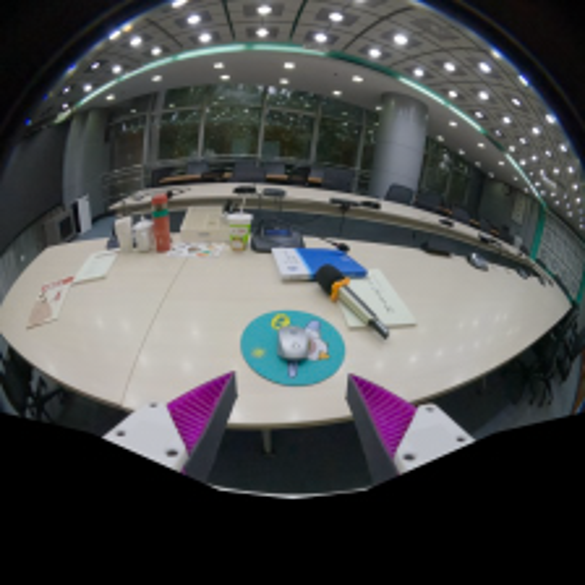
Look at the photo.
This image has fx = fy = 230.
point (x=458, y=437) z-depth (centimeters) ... 6.1
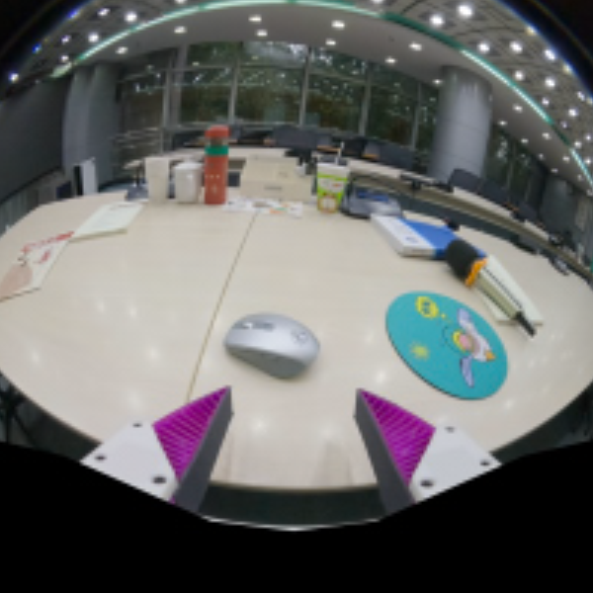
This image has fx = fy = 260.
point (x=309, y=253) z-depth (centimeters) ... 47.9
